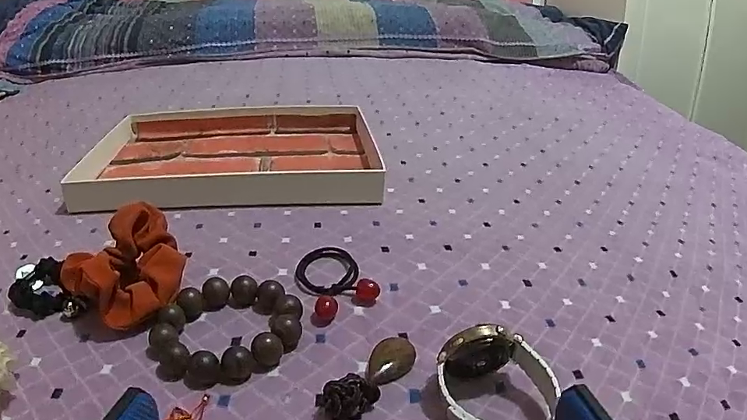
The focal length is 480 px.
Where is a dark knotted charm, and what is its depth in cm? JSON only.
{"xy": [345, 399], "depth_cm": 24.2}
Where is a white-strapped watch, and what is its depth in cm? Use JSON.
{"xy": [479, 350], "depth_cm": 25.8}
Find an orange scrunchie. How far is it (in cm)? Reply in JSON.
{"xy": [120, 300], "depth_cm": 29.1}
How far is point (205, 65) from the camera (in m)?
1.111
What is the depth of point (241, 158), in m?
0.567
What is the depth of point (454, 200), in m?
0.492
